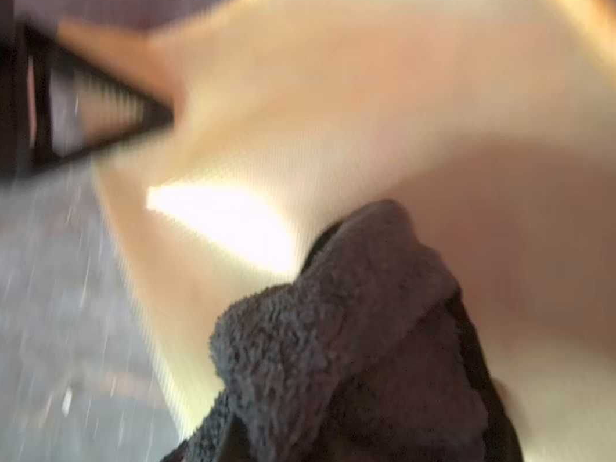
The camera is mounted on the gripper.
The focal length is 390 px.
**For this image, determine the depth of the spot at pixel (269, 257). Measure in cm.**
20.4 centimetres or so.

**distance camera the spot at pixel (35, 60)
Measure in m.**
Depth: 0.159 metres.

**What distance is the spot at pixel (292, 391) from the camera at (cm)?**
About 7.7 centimetres.

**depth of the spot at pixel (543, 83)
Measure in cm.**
I'd estimate 17.1 centimetres.

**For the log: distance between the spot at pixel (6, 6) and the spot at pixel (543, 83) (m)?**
approx 0.219 metres

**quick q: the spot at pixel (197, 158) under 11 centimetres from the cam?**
No.

